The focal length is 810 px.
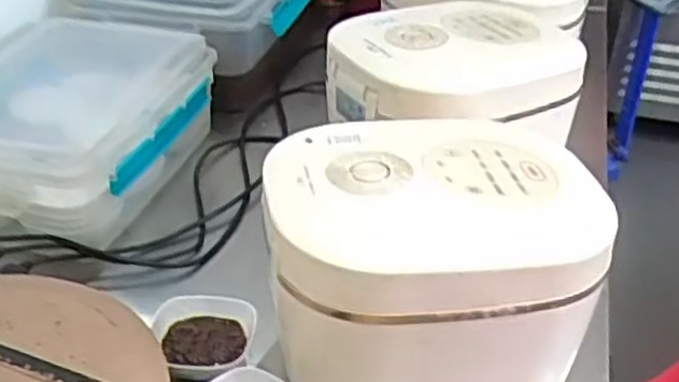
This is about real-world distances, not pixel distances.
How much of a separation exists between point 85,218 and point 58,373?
12.05 inches

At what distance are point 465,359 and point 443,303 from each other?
0.069 metres

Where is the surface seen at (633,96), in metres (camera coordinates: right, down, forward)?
(0.997, -0.320, 2.766)

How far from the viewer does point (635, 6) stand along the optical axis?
252.3 centimetres

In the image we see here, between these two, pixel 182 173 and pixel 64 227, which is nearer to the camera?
pixel 64 227

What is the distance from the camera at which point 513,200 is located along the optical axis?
65.1 centimetres

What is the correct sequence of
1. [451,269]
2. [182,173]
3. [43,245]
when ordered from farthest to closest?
1. [182,173]
2. [43,245]
3. [451,269]

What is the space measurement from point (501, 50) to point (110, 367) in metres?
0.560

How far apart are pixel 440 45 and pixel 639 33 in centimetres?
194.8

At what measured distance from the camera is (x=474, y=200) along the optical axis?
0.645m

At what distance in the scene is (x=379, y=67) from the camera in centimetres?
85.7

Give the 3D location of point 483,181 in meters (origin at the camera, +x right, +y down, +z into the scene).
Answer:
(0.119, -0.008, 0.668)

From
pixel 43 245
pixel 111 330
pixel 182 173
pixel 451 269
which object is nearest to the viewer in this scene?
pixel 451 269

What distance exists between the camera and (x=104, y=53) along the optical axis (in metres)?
1.094

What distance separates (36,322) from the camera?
0.660 m

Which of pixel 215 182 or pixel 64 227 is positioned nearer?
pixel 64 227

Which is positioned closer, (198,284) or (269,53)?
(198,284)

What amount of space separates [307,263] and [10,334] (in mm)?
254

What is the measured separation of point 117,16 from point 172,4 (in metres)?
0.079

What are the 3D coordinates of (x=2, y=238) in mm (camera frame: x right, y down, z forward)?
(-369, 52, 887)

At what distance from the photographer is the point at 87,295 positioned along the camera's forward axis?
693 millimetres

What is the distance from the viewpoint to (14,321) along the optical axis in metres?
0.662

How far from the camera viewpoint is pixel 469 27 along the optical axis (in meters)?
0.961
